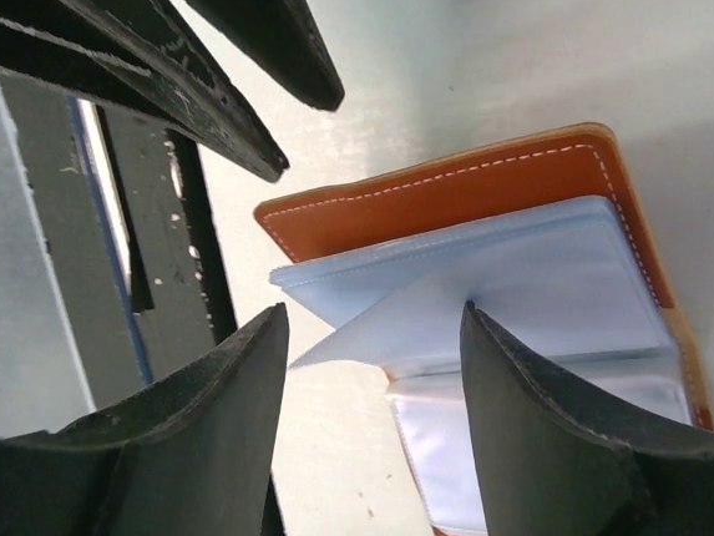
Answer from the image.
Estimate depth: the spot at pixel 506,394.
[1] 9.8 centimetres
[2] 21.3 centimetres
[1] 9.8 centimetres

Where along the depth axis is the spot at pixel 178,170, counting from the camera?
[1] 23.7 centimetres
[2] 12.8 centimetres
[1] 23.7 centimetres

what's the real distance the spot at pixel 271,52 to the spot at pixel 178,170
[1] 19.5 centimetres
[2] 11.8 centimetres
[2] 11.8 centimetres

